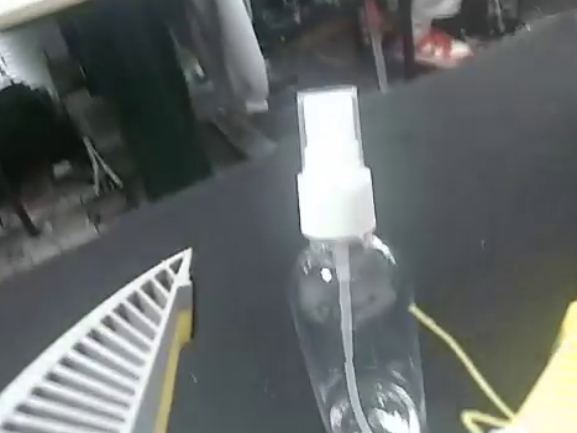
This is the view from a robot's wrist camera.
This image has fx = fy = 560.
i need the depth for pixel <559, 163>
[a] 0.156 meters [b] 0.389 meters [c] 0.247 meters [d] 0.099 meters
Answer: b
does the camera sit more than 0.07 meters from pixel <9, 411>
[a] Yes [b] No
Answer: a
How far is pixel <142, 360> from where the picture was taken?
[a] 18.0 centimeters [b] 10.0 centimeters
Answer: b
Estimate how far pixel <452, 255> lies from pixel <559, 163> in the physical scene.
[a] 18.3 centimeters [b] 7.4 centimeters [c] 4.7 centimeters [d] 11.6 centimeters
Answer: d
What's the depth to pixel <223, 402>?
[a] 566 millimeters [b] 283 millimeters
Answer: b
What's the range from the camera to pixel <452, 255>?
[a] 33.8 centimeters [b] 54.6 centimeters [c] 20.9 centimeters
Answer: a
